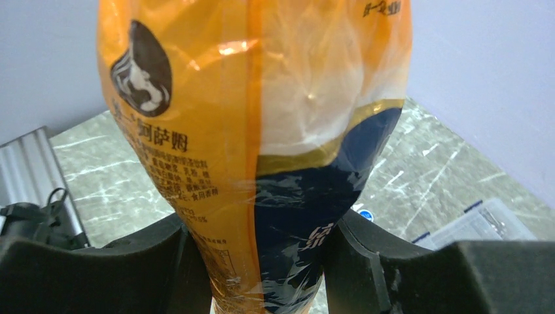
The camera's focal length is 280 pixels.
**Question:** Distance of the surface at (280, 222) relative to the surface at (389, 186)? Tell me briefly.
**Answer:** Somewhere around 51.8 cm.

**Question:** Where along the depth axis is the surface at (389, 186), counting from the camera? Tell me briefly.
**Answer:** It's roughly 54.3 cm from the lens.

**Question:** Which lies at the greater depth: the surface at (436, 239) or the surface at (413, 99)? Tell me briefly.
**Answer:** Probably the surface at (413, 99).

**Question:** How far does the surface at (127, 154) lie from the point of view of this shot? Tell me briefly.
**Answer:** Close to 58.2 cm.

**Question:** depth of the surface at (280, 222)
Tell me briefly.
**Answer:** The camera is 7.0 cm from the surface at (280, 222).

**Question:** Of the two, the surface at (197, 249) and the surface at (400, 138), which is closest to the camera? Tell me briefly.
**Answer:** The surface at (197, 249) is in front.

**Question:** How far from the surface at (127, 154) is the surface at (197, 249)? Tell me briefly.
**Answer:** They're about 56.7 cm apart.

**Question:** Calculate the distance from the surface at (413, 99) to the surface at (436, 239). Tell me briefly.
**Answer:** Straight line: 33.6 cm.

